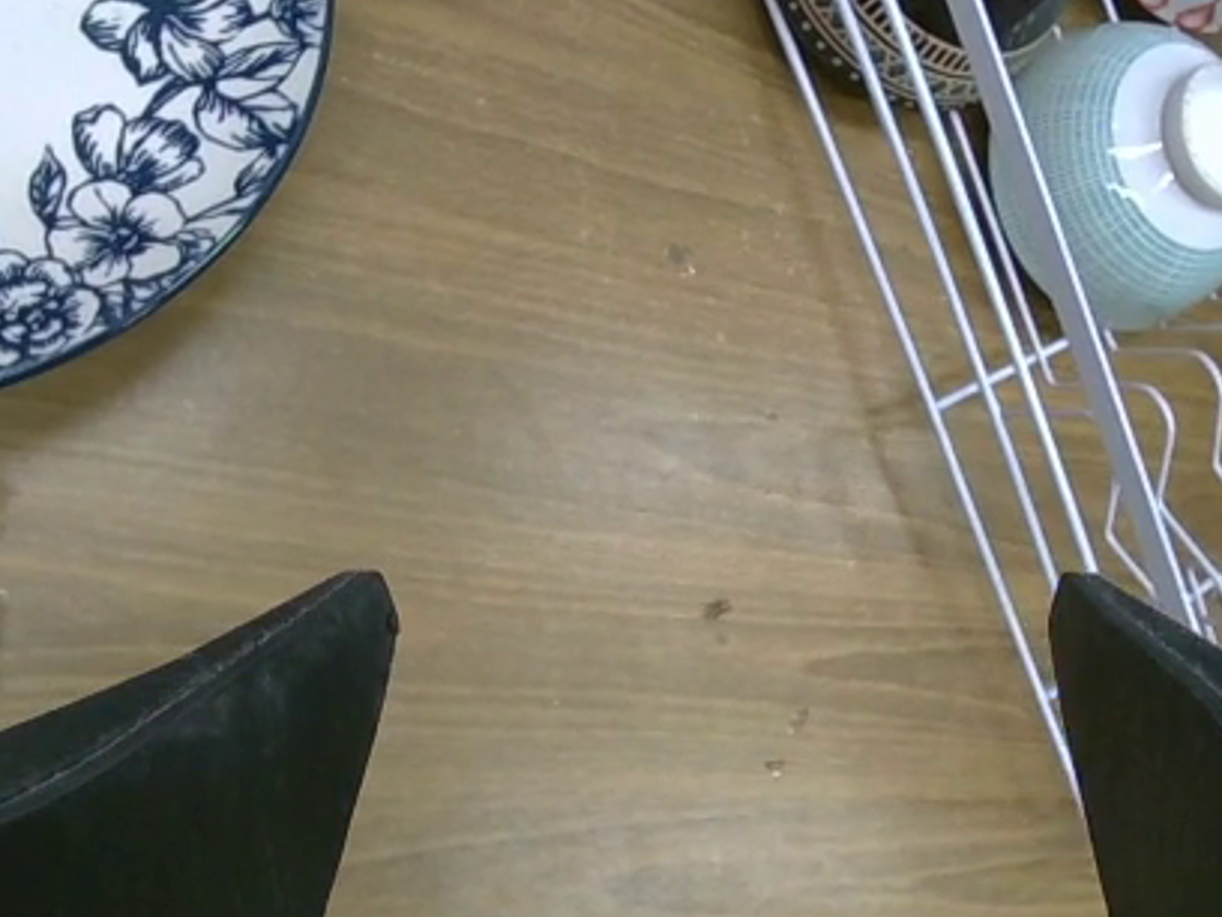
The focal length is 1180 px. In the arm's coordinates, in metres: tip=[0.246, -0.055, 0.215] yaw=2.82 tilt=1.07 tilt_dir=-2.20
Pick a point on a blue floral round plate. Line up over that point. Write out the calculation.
Blue floral round plate: pixel (13, 46)
Where the gripper would land: (395, 592)
Error right in the image: about -0.095 m
Error up in the image: about 0.119 m
Image right, in the arm's axes = (cos(yaw), sin(yaw)) = (cos(2.82), sin(2.82)) = (-0.949, 0.316)
Image up, in the arm's axes = (-sin(yaw), cos(yaw)) = (-0.316, -0.949)
Move = error right * image right + error up * image up = -0.095 * (-0.949, 0.316) + 0.119 * (-0.316, -0.949) = (0.053, -0.143) m
Goal = tip + move = (0.246, -0.055) + (0.053, -0.143) = (0.299, -0.198) m
Length of the move = sqrt(0.053^2 + (-0.143)^2) = 0.153 m
Lined up before moving (within 0.02 m)? 0.153 >= 0.02, so no
